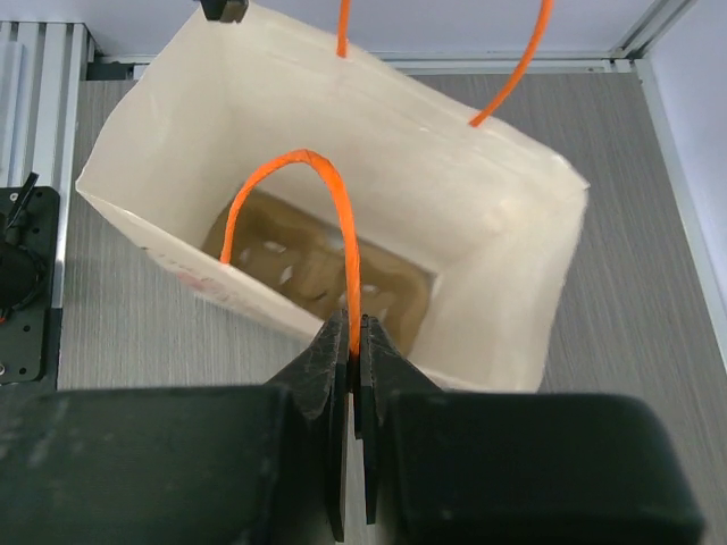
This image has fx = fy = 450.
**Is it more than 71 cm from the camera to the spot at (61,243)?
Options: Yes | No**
No

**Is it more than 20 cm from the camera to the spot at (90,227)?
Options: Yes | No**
Yes

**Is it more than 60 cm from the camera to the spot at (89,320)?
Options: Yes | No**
No

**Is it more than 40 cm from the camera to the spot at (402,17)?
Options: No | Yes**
Yes

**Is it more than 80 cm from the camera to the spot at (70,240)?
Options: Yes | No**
No

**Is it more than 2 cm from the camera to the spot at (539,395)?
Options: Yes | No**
Yes

